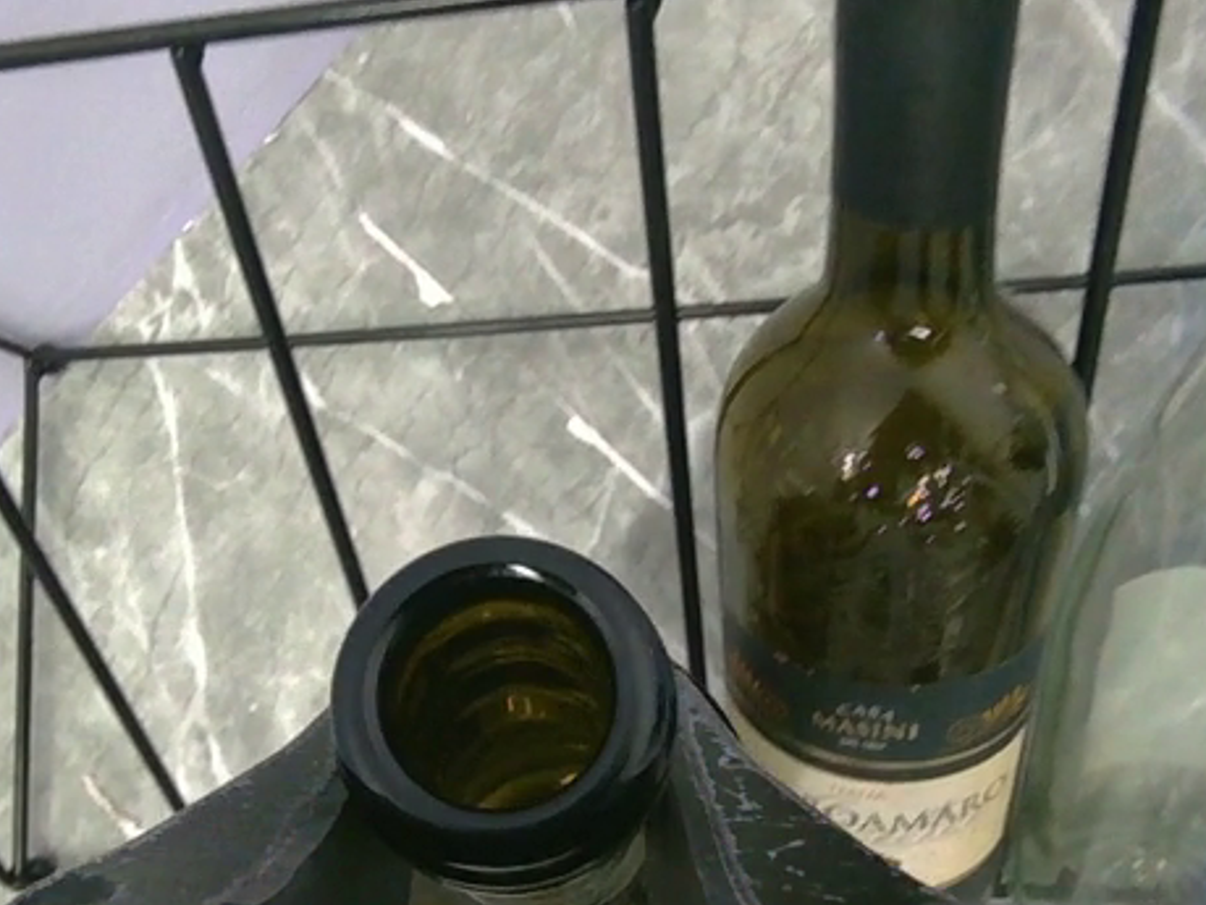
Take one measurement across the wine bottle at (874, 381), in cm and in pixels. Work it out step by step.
True span ≈ 6.6 cm
Endpoints: (743, 353), (1084, 428)
Apparent span = √((1084 − 743)² + (428 − 353)²) = 349 px
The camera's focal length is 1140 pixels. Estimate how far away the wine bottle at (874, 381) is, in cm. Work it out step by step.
Depth = focal length × true span ÷ apparent span = 1140 × 6.6 ÷ 349 = 21.6 cm
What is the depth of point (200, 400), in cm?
42.3
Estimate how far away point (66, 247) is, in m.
0.396
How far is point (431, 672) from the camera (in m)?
0.128
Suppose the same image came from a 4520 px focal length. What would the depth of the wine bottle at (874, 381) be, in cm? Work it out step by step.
Depth = focal length × true span ÷ apparent span = 4520 × 6.6 ÷ 349 = 85.5 cm
